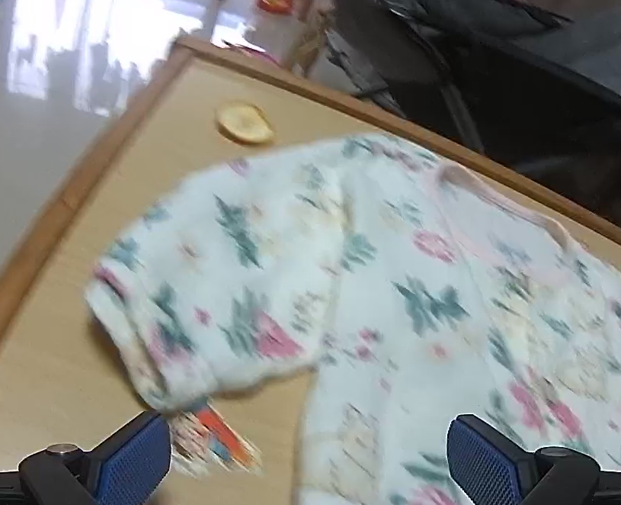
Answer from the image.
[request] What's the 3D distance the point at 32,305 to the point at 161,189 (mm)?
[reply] 98
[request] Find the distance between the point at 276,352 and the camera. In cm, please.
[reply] 22.9
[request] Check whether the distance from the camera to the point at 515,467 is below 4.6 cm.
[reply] No.
